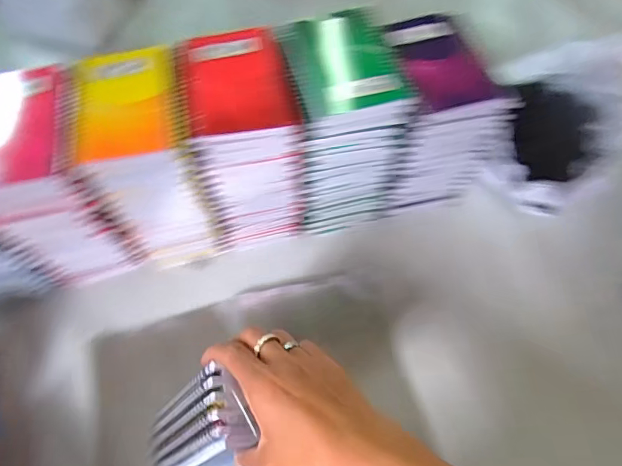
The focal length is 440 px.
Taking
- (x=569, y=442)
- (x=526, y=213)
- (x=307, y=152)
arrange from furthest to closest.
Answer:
(x=526, y=213), (x=569, y=442), (x=307, y=152)

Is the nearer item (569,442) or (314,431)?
(314,431)

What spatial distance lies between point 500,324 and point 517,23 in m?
0.50

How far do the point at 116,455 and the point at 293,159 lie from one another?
1.105 ft

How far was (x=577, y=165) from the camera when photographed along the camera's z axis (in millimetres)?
525

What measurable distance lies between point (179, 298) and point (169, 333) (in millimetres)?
82

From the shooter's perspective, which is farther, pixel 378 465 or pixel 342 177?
pixel 342 177

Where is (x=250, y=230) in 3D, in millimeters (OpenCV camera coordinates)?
(-71, -2, 505)

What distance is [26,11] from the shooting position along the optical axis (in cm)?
65.2

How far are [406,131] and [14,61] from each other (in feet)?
2.13

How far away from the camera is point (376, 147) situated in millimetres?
434

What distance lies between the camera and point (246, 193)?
1.446ft

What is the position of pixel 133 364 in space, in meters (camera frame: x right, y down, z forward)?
(-0.191, 0.142, 0.456)

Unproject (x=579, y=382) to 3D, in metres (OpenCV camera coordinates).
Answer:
(0.267, 0.150, 0.465)

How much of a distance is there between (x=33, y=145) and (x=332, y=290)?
1.102ft

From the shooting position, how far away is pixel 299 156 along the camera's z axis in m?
0.41

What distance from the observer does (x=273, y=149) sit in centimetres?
38.9

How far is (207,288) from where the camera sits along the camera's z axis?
58.4 cm

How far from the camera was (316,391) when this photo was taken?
0.868 feet

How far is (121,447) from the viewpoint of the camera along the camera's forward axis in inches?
16.50

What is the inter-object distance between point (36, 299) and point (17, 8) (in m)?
0.48

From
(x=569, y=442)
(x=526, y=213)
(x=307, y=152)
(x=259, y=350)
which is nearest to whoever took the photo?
(x=259, y=350)

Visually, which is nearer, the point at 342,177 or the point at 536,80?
the point at 342,177
